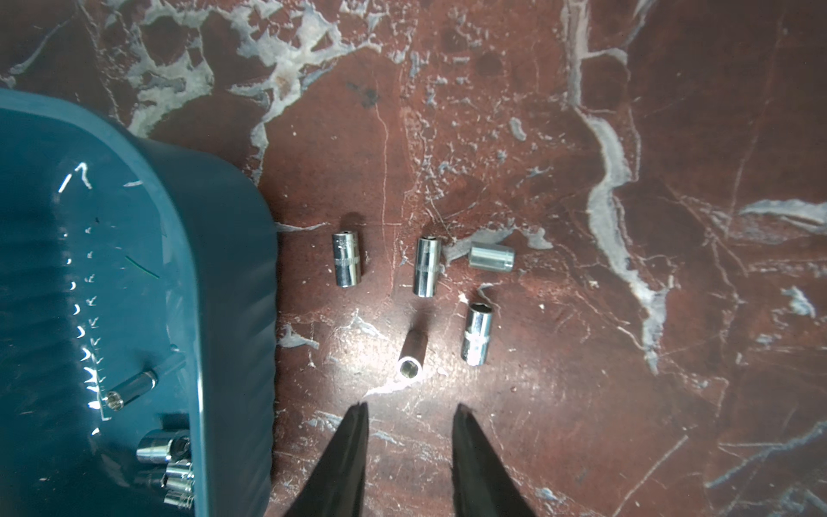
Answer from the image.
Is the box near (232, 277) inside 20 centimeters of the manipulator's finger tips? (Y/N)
Y.
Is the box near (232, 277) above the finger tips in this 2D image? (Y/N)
Y.
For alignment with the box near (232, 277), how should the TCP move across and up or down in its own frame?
6.7 centimeters to the left, then 3.1 centimeters up.
